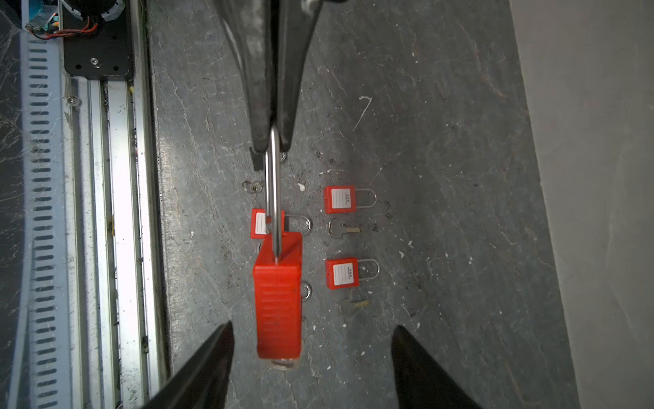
Input: What move do the gripper fingers need, in their own frame, to reach the red padlock @ column 278, row 277? In inches, please.
Output: left by 0.5 / up by 0.7 / forward by 0.5
Input: State the lateral offset of the key @ column 337, row 229 with respect to the gripper tips. In inches, please.
Output: right by 1.6
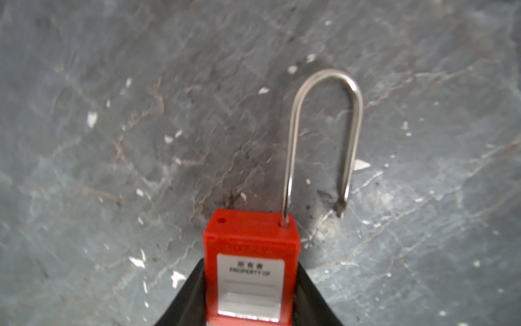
Input: What move do the gripper fingers need, in their own frame, to reach the padlock? In inches, please.
Output: right by 0.1 / up by 1.2 / back by 0.5
